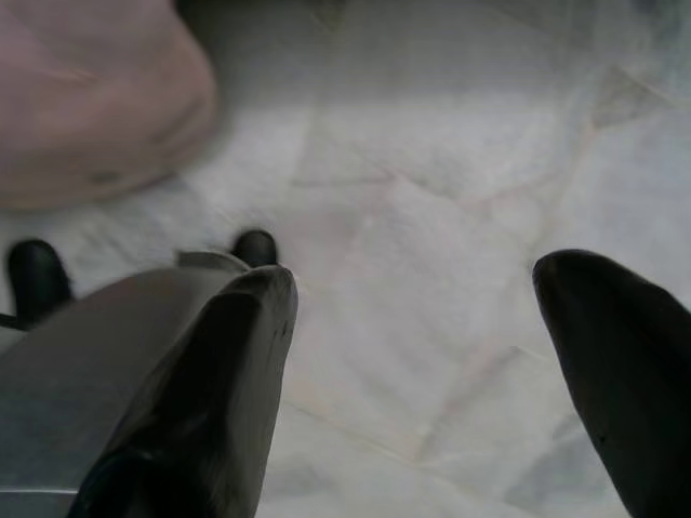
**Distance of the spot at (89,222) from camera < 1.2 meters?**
yes

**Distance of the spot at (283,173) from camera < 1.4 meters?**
yes

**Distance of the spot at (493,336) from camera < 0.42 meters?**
no

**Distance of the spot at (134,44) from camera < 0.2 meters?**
no

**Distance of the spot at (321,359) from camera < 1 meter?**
yes

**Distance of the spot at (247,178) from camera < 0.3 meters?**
no

